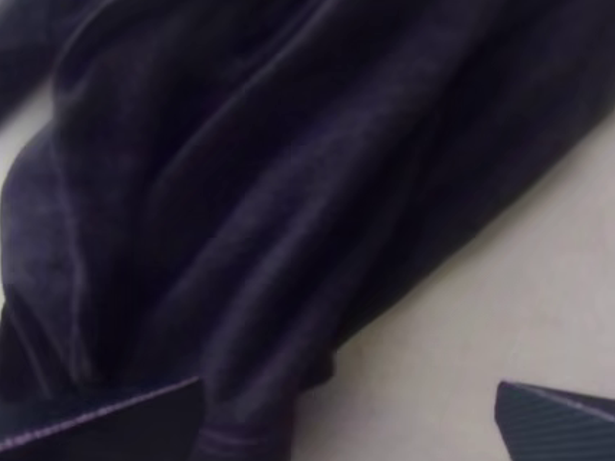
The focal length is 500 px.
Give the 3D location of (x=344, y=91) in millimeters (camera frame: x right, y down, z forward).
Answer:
(10, -38, 131)

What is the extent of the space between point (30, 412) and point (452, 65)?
0.405 ft

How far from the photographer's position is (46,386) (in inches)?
6.29

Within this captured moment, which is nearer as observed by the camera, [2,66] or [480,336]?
[480,336]

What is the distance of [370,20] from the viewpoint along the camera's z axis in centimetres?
12.3

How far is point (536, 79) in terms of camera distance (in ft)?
0.441

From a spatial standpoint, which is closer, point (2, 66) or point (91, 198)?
point (91, 198)

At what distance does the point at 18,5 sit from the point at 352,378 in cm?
18.8

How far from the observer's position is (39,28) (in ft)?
0.523

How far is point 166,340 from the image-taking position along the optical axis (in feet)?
0.498

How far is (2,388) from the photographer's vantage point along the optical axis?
0.163m

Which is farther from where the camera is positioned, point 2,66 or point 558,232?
point 2,66

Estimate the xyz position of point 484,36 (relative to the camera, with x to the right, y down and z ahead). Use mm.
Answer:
(49, -56, 128)

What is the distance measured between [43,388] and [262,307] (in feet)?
0.314

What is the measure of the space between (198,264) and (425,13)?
96mm

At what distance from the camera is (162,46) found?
0.133 m

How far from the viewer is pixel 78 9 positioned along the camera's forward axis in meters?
0.153

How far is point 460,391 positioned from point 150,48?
0.144 metres

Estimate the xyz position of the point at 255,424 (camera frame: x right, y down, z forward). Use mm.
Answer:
(-17, 59, 144)

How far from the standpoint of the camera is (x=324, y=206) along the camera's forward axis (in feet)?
0.434

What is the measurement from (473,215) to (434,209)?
0.49 inches
